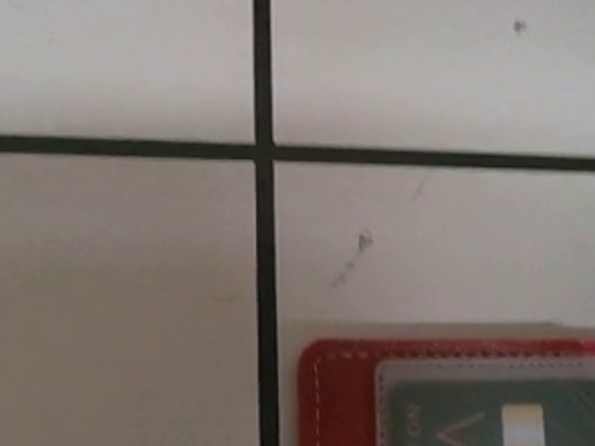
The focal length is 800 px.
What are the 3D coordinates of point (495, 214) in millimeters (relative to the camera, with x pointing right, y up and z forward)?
(41, 2, 170)

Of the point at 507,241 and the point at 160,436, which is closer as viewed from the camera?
the point at 160,436

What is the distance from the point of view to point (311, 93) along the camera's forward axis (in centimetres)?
16.7

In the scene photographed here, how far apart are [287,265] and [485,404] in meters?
0.047

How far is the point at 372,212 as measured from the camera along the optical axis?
0.539 feet

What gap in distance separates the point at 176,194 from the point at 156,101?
0.76 inches

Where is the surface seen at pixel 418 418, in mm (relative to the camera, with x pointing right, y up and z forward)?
(23, -37, 152)

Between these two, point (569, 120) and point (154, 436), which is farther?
point (569, 120)

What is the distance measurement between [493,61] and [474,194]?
0.101 feet

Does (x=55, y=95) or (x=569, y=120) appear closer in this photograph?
(x=55, y=95)

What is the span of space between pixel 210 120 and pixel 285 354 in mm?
49

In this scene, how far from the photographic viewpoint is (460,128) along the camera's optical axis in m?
0.173

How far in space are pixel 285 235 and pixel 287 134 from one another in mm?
21

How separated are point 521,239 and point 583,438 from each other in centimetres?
4.2

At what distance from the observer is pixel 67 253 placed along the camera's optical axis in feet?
0.491

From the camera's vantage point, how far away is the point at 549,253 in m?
0.171

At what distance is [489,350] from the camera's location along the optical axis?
0.529 ft

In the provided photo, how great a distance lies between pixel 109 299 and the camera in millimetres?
150

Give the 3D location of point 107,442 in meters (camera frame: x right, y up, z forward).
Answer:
(-0.035, -0.041, 0.144)

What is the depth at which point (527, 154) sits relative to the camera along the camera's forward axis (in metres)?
0.175

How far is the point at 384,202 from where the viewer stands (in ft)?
0.543
